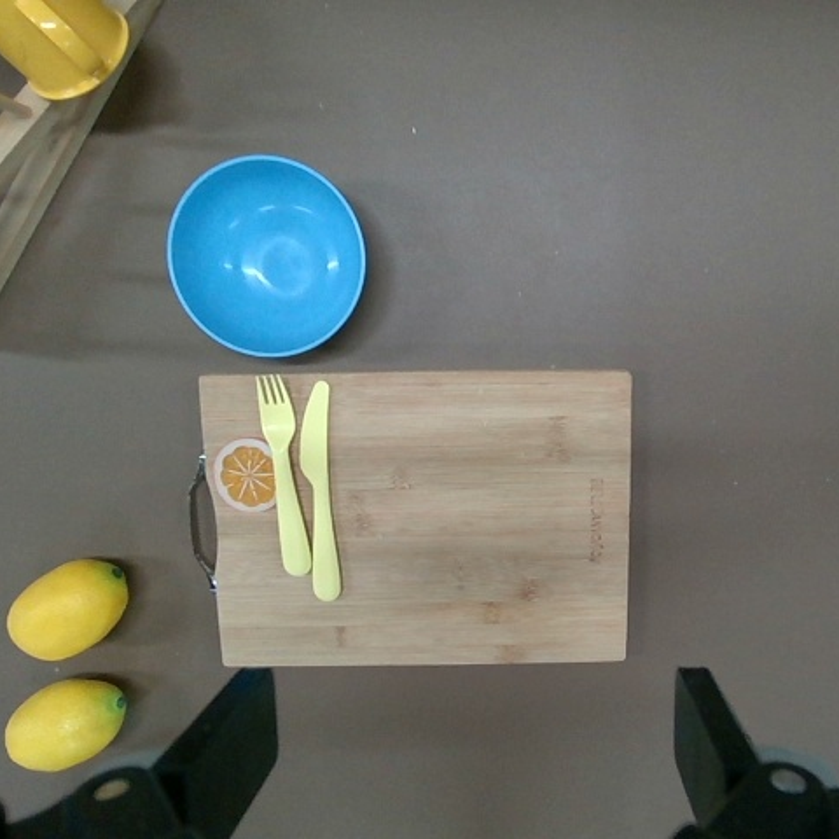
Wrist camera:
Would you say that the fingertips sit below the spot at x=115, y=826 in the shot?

no

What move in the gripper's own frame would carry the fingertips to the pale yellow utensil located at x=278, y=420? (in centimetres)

left: 17.3, up: 3.7, forward: 35.2

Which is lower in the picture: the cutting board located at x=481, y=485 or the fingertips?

the fingertips

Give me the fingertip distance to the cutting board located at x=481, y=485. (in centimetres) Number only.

36.4

